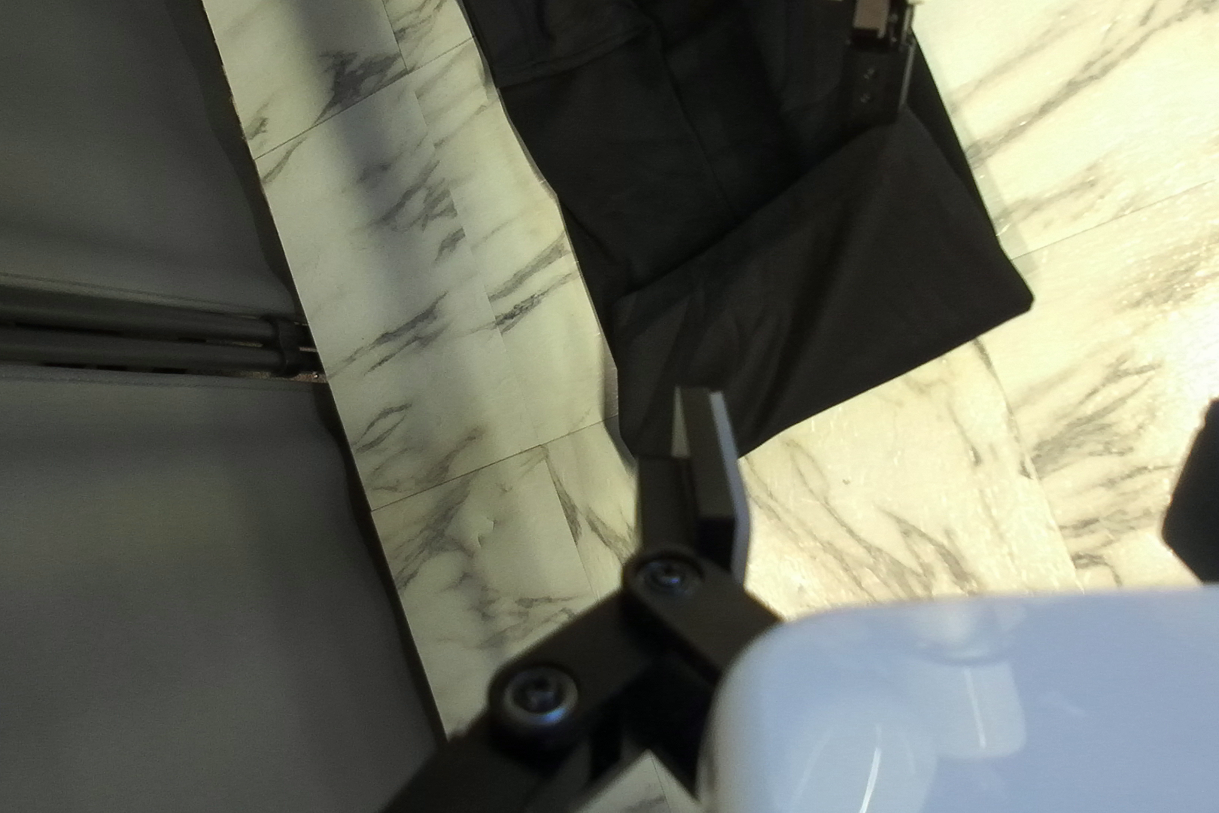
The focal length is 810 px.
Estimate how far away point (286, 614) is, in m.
0.555
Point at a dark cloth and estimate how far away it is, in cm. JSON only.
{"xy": [797, 266], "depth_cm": 52.7}
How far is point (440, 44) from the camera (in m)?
0.625
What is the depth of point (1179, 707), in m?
0.066
